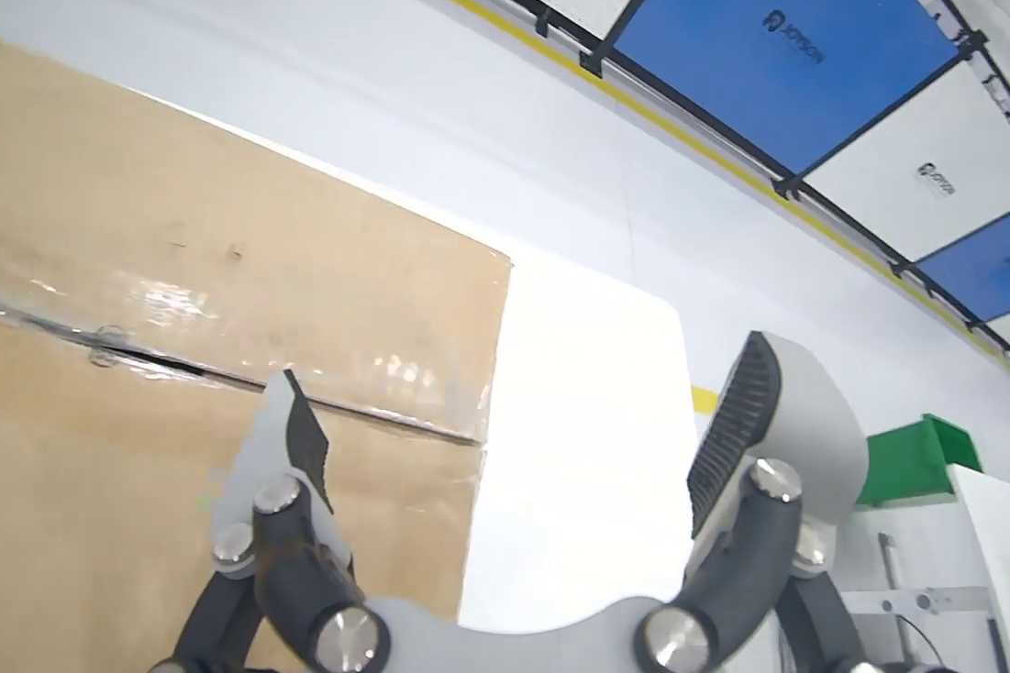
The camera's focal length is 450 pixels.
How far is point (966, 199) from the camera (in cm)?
267.0
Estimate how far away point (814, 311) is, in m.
2.265
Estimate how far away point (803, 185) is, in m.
2.729
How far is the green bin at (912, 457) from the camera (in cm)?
133.1
